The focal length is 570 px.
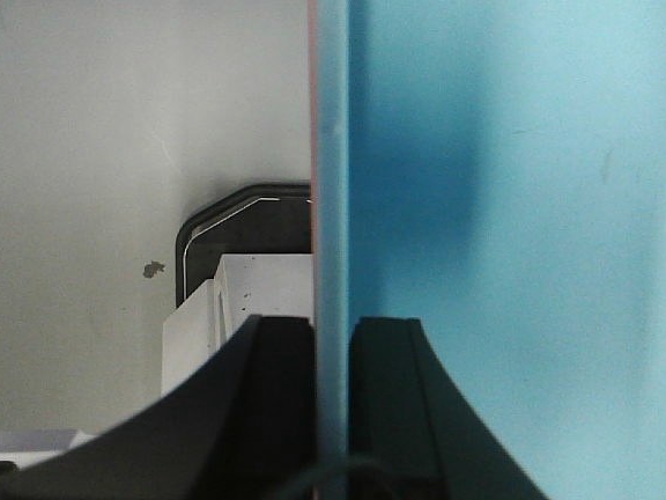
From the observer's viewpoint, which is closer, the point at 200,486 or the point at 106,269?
the point at 200,486

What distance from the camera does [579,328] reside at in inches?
7.44

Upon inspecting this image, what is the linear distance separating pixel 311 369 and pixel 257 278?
2.508ft

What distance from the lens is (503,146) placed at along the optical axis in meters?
0.174

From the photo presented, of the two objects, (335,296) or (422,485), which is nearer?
(422,485)

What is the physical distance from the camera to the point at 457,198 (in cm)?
17.4

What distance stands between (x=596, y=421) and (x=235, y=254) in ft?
2.438

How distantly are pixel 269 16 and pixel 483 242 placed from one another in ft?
3.043

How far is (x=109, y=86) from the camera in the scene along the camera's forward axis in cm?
89.7

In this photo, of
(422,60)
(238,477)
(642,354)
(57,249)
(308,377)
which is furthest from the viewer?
(57,249)

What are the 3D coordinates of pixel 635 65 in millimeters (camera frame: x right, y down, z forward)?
(93, -57, 176)

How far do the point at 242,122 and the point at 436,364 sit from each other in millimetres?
941

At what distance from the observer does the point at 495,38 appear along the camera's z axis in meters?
0.169

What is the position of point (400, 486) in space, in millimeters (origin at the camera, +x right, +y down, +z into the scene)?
(8, 30, 73)

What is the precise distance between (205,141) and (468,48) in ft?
2.900

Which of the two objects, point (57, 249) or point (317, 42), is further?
point (57, 249)

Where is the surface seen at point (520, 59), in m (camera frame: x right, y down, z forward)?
(0.056, -0.057, 0.171)

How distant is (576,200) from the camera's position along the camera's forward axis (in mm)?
182

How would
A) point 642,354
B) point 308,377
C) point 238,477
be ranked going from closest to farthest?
point 238,477, point 308,377, point 642,354

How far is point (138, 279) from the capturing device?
1.079 meters

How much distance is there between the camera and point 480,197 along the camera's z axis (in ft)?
0.577

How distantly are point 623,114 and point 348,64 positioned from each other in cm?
8.8

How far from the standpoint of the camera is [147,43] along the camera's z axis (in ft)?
3.050
